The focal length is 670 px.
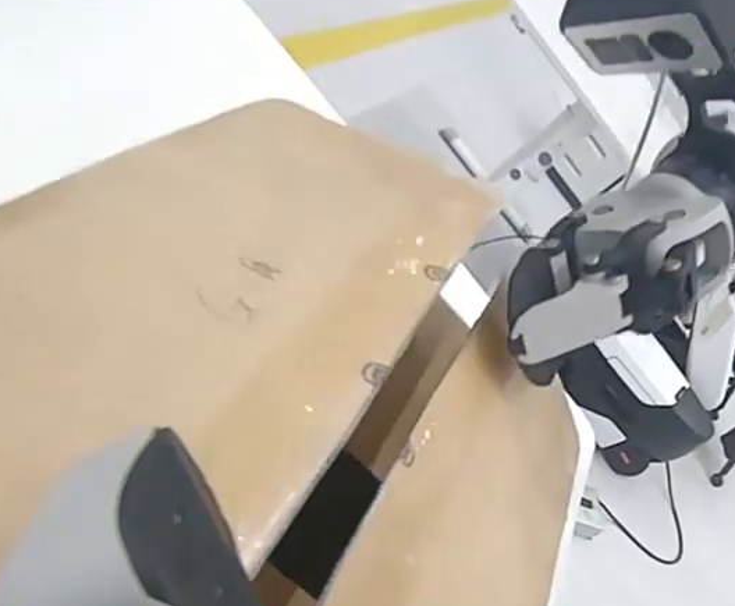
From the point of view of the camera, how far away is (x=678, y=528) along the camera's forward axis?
211.7 cm

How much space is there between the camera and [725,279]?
31.1 cm

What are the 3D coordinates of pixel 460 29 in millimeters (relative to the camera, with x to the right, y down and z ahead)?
(423, -1210, 3237)

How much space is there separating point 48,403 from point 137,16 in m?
0.49

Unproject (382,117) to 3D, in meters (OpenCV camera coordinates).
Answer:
(0.057, -0.587, 2.336)

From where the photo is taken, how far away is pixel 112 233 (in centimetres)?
23.8

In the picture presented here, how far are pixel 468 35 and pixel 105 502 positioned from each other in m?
3.45

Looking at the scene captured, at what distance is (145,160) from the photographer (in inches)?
10.83

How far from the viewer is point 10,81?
47.1 cm

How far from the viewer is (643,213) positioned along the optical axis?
29.2cm

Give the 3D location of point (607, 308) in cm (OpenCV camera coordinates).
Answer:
(10.0, 0.0, 27.5)

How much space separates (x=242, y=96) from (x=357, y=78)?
181.2 centimetres

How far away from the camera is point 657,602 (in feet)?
5.89

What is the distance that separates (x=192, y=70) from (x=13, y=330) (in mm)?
461

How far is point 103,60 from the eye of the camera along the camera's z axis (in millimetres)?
539

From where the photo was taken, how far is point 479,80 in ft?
10.11
